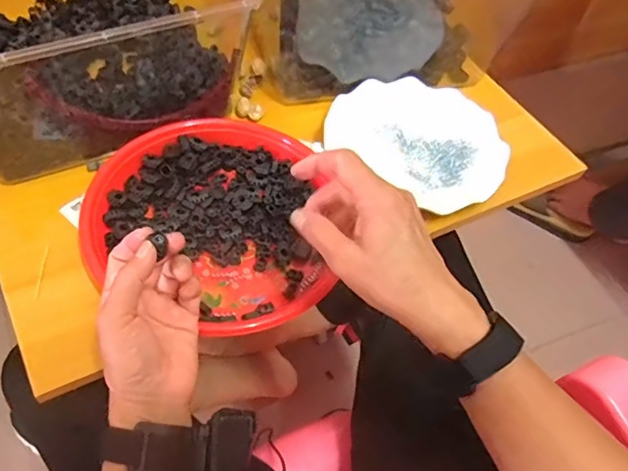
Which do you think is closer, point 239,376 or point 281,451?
point 281,451

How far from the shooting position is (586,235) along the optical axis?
48.86 inches

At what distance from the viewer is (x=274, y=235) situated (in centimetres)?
48.2

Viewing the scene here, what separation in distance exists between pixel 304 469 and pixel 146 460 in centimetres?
29.4

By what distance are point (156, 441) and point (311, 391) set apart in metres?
0.676

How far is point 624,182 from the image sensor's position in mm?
1173

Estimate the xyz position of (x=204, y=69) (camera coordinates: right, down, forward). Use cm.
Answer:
(-11.4, -16.5, 53.4)

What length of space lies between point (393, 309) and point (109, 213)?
0.925 ft

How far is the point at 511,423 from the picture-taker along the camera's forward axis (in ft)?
1.150

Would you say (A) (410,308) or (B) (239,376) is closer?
(A) (410,308)

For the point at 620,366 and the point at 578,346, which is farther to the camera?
the point at 578,346

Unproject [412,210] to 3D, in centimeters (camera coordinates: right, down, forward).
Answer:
(6.3, -1.4, 36.0)

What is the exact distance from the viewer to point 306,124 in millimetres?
595

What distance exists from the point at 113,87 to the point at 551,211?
1.011m

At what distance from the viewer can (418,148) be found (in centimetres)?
59.2

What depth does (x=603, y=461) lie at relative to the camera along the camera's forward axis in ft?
1.111

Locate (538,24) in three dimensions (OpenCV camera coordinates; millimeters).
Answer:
(594, -561, 1590)

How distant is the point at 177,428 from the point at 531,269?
1.086m

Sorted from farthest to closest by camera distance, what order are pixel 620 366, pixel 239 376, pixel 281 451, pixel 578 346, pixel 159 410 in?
1. pixel 578 346
2. pixel 239 376
3. pixel 281 451
4. pixel 620 366
5. pixel 159 410

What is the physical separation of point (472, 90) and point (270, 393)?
48.2 centimetres

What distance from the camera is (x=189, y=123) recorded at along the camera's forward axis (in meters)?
0.538

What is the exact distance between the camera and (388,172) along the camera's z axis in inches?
22.47

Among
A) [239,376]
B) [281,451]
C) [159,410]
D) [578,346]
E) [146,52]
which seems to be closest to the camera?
[159,410]
